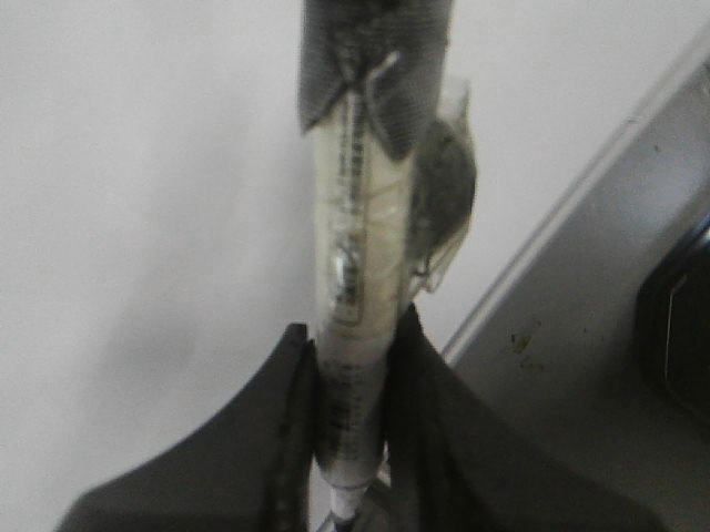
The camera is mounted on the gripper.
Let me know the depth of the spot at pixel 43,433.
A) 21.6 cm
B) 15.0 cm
A
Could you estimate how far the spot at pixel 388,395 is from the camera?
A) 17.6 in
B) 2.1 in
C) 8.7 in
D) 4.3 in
D
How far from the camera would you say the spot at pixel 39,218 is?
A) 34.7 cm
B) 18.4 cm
B
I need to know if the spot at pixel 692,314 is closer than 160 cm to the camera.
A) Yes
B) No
A
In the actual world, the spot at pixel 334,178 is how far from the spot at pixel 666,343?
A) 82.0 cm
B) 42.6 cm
A
